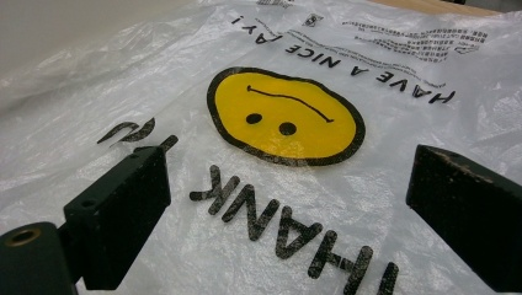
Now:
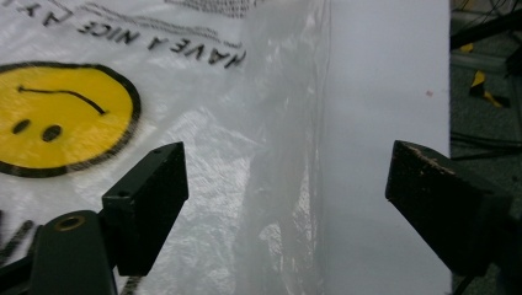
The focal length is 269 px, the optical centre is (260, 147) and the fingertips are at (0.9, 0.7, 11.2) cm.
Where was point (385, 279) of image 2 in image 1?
out of view
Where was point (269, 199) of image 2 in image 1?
out of view
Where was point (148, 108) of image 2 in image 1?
[368, 124]
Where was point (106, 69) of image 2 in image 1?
[320, 85]
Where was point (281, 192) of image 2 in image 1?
out of view
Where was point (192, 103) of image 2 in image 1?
[410, 127]
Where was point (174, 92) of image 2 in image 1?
[388, 115]
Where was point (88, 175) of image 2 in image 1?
[323, 171]
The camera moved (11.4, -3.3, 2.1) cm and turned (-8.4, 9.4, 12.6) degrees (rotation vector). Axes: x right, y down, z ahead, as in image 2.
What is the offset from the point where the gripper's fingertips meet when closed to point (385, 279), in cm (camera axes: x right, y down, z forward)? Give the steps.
In image 1: out of view, so can't triangulate
Depth by eye ≈ 12.3 cm
Right of the camera = (x - centre x) * depth / focal length = (385 - 260) * 12.3 / 269 = 5.7 cm
Down from the camera = (y - centre y) * depth / focal length = (279 - 147) * 12.3 / 269 = 6.0 cm
Offset = (right, down, depth) - fingertips = (5.7, 6.0, 12.3) - (0.9, 0.7, 11.2) = (4.8, 5.3, 1.1) cm
Between the fingers? no
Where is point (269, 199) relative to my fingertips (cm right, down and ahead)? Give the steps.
In image 1: out of view, so can't triangulate
Depth by eye ≈ 14.5 cm
Right of the camera = (x - centre x) * depth / focal length = (269 - 260) * 14.5 / 269 = 0.5 cm
Down from the camera = (y - centre y) * depth / focal length = (199 - 147) * 14.5 / 269 = 2.8 cm
Offset = (right, down, depth) - fingertips = (0.5, 2.8, 14.5) - (0.9, 0.7, 11.2) = (-0.4, 2.1, 3.3) cm
Between the fingers? no
